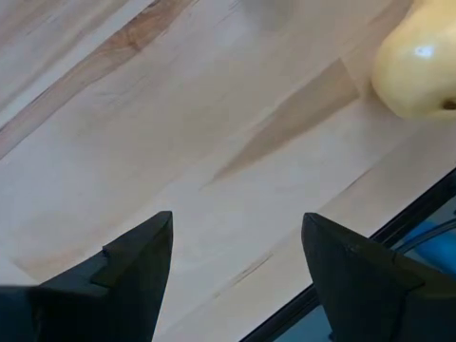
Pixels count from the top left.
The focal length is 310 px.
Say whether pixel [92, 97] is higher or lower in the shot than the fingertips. higher
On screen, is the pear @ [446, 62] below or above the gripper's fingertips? above
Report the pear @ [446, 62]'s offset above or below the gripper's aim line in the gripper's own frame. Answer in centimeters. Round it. 6 cm up
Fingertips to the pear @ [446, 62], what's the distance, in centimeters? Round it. around 13 cm
